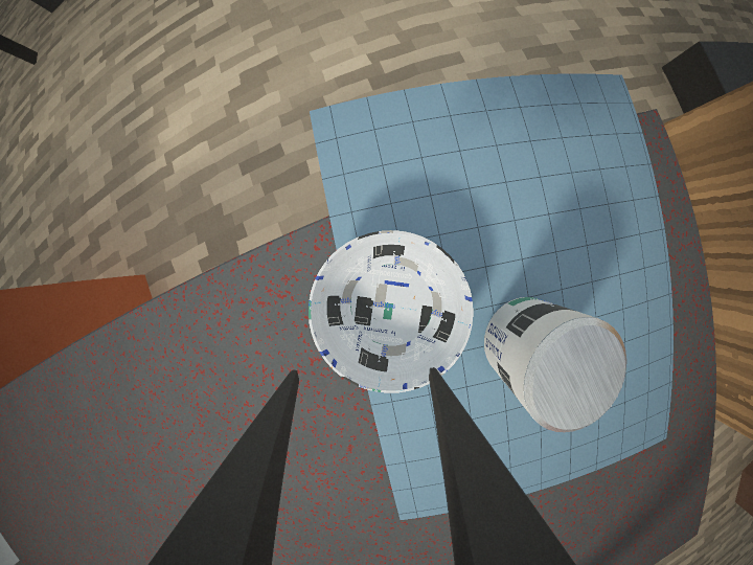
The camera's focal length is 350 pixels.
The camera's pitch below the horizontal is 84°.
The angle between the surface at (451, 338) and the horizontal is 65°.
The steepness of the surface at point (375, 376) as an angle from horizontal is 67°.
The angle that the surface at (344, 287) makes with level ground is 56°.
